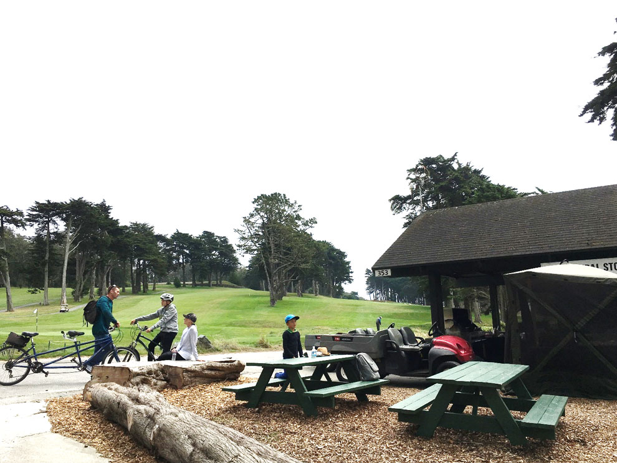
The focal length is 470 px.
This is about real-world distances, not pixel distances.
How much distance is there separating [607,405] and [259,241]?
54199 millimetres

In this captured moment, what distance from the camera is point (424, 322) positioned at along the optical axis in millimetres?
44588

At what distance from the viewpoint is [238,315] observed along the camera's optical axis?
45.0m

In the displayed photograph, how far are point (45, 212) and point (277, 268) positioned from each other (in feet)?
95.4

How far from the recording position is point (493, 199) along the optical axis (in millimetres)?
41745

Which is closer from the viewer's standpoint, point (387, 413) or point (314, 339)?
point (387, 413)

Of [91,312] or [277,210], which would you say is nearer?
[91,312]

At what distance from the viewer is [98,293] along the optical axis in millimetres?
72114

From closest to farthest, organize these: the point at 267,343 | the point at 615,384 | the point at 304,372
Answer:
the point at 615,384 < the point at 304,372 < the point at 267,343

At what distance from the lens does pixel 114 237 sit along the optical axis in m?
67.4

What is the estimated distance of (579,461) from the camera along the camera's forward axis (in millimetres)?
4393

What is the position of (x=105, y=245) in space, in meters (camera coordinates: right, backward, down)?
(-27.44, -63.47, 1.86)

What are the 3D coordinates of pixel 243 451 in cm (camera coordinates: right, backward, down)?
(-54, -392, 184)

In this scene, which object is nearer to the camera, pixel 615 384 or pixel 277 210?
pixel 615 384

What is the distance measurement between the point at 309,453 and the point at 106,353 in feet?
22.1

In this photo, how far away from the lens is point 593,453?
4639 mm

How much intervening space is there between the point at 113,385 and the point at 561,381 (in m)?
7.56

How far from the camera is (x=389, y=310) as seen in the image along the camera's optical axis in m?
58.8

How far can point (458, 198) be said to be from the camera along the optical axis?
45.6 m

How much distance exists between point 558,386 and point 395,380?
139 inches

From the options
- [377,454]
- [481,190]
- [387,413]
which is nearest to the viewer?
[377,454]

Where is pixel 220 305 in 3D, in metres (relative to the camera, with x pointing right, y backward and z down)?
(-10.14, -54.46, 8.60)

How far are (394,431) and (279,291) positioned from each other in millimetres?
58094
